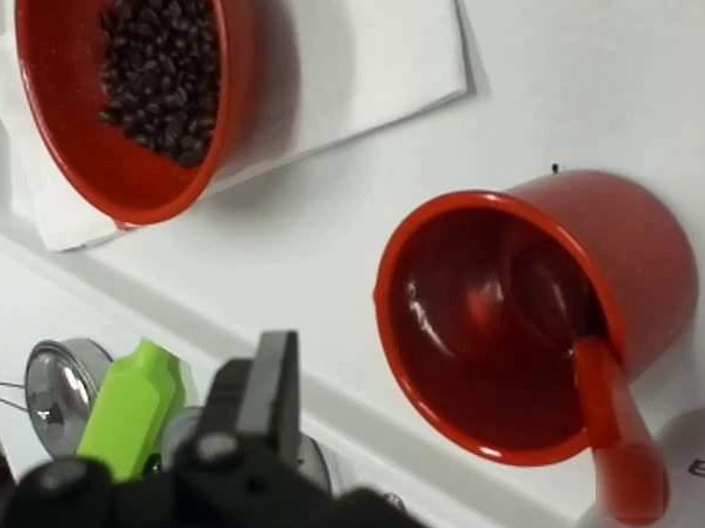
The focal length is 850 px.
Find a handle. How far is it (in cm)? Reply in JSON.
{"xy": [626, 456], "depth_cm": 17.4}
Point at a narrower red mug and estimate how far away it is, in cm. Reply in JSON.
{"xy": [486, 377], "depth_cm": 31.1}
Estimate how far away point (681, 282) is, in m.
0.290
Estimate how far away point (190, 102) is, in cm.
42.5
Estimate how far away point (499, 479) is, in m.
0.385
